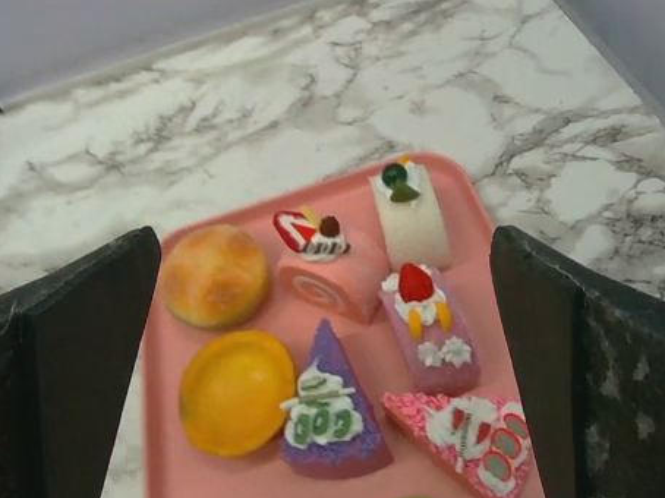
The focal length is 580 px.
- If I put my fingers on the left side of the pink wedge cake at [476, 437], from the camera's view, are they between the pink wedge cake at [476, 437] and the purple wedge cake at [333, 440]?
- Yes
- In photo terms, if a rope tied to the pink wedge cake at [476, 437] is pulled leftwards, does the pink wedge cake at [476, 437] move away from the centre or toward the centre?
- Toward the centre
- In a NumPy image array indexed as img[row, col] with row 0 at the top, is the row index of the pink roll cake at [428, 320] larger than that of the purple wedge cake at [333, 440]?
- No
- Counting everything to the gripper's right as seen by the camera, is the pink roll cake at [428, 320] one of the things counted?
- Yes
